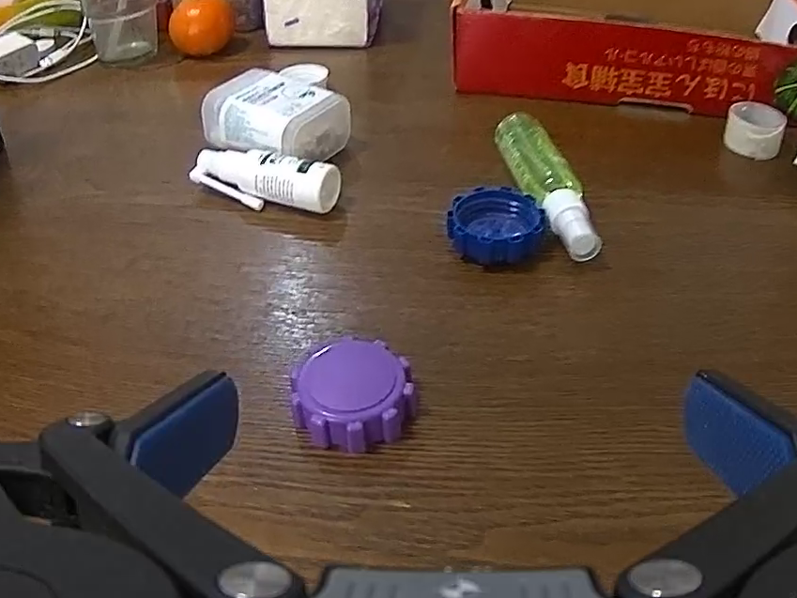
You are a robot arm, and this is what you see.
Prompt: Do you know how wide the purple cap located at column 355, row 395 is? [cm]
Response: around 5.2 cm

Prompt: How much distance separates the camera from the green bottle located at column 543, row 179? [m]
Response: around 0.402 m

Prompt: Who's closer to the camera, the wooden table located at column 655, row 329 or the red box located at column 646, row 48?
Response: the wooden table

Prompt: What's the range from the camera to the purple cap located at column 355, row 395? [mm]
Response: around 274 mm

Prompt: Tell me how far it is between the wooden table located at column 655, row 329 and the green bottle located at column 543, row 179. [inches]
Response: around 4.4 in

